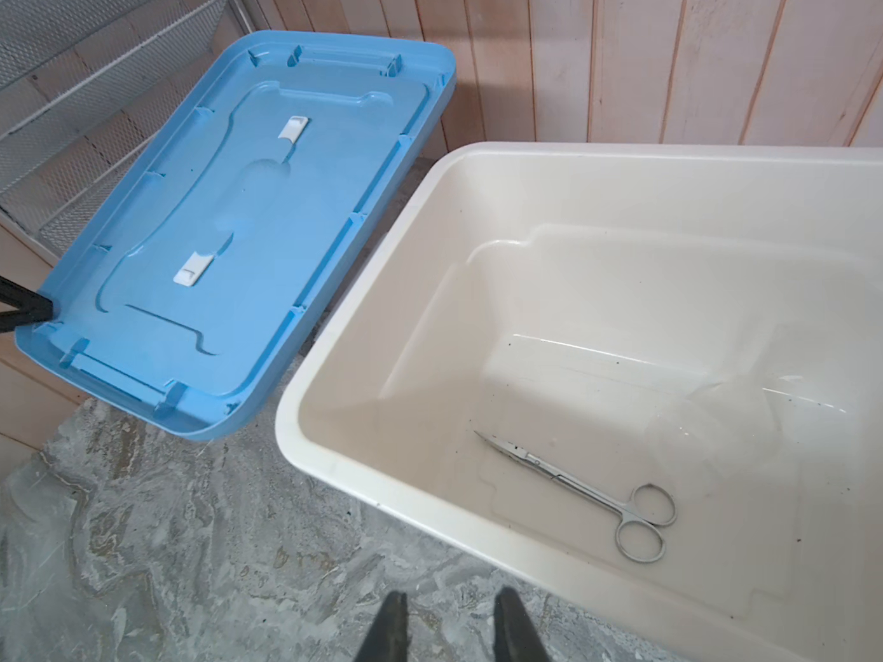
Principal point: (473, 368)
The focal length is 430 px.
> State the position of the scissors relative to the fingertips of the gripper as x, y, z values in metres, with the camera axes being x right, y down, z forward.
(0.111, 0.039, 0.221)
